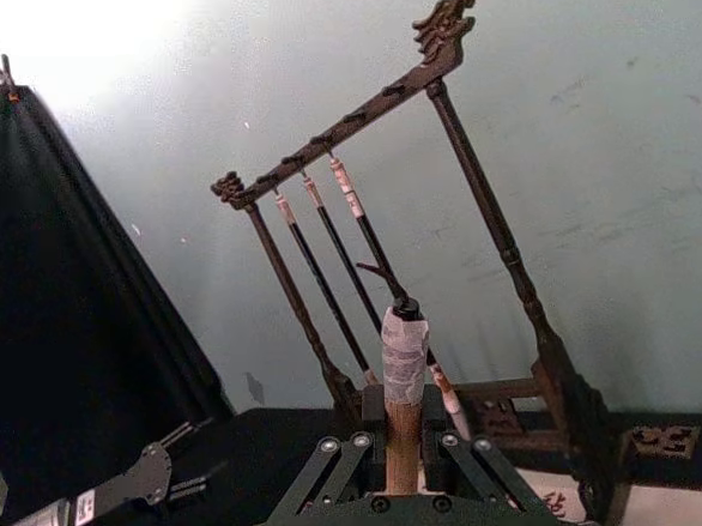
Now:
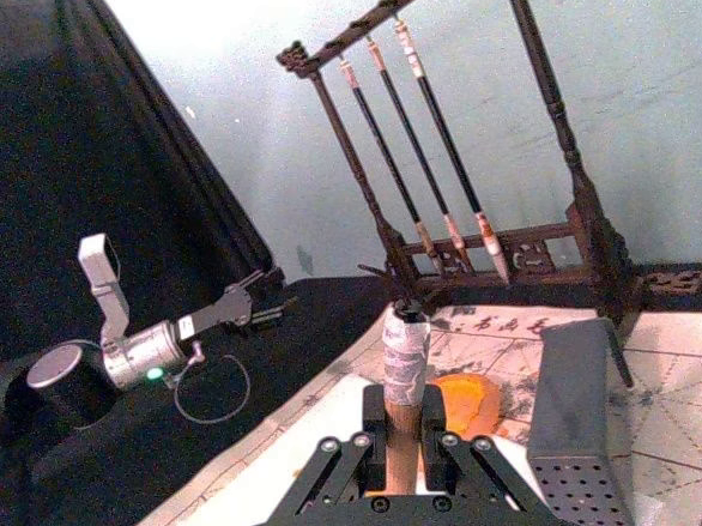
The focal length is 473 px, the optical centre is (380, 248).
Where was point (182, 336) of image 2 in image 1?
[78, 521]
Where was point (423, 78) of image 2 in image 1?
[362, 217]
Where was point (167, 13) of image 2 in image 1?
[115, 135]
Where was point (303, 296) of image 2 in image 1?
[249, 435]
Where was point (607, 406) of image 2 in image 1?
out of view
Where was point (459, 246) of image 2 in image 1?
hidden
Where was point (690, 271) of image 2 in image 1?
[679, 426]
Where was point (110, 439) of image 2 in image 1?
out of view
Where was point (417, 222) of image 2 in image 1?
[365, 369]
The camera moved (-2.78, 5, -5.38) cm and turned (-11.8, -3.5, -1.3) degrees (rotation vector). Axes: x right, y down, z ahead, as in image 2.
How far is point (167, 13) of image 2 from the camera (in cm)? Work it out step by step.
In image 1: (115, 135)
Lens distortion: small
Without the rotation = (115, 135) rotated by (11.8, 3.5, 1.3) degrees = (138, 25)
Parallax in x = 138 - 167 = -29 px
Pixels from centre = 138 - 380 = -242 px
Depth = (focal length * move right - pixels from centre * move ahead) / parallax = (473 * (-2.78) - (-242) * (-5.38)) / (-29) = (-1314.94 - 1301.96) / (-29) = -2616.9 / (-29) = 90.2 cm
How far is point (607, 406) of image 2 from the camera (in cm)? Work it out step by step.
In image 1: out of view, so can't triangulate
Estimated depth ≈ 26.3 cm
